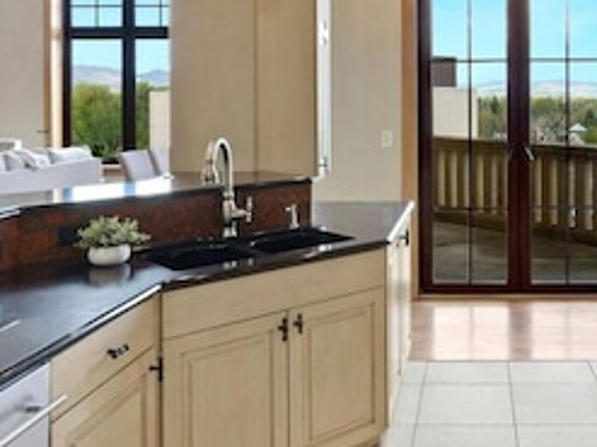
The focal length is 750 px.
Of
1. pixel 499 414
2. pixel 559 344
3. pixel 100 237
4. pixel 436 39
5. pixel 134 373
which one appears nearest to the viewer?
pixel 134 373

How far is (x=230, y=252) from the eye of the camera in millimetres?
3172

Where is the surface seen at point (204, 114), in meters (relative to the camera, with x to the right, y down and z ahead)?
(-0.49, -0.60, 4.23)

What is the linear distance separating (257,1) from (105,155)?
5737 mm

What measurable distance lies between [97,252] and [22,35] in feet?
23.8

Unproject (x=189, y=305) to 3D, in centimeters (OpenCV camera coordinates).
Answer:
(-33, 25, 258)

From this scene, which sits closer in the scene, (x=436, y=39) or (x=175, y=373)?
(x=175, y=373)

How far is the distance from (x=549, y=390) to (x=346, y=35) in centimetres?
296

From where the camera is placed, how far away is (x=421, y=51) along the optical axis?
5.33 m

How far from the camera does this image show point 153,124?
924 cm

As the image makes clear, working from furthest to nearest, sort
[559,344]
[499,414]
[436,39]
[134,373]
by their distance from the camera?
[436,39]
[559,344]
[499,414]
[134,373]

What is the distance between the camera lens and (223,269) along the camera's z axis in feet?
8.77

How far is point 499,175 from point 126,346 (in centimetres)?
364

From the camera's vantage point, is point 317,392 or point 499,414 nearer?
point 317,392

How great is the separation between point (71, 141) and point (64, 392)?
7826 millimetres

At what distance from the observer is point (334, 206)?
4.27 meters

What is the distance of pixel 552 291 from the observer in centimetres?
539

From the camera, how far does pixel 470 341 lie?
457 centimetres

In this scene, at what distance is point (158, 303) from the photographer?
99.6 inches

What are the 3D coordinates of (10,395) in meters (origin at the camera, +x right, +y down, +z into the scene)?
(-0.58, 0.35, 1.82)

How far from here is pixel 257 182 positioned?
3.64 m

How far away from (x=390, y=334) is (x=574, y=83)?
2834mm

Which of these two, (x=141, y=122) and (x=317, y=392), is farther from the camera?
(x=141, y=122)
